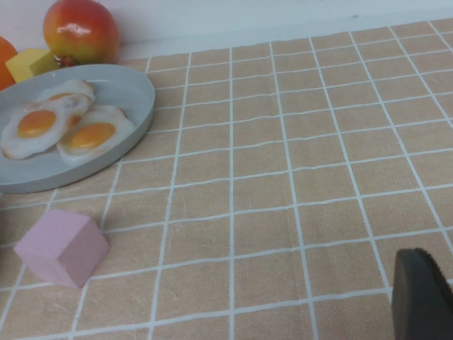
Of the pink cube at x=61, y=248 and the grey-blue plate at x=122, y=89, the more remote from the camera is the grey-blue plate.
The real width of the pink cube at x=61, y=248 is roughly 48 millimeters.
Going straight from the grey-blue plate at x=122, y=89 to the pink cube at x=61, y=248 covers 235 millimeters.
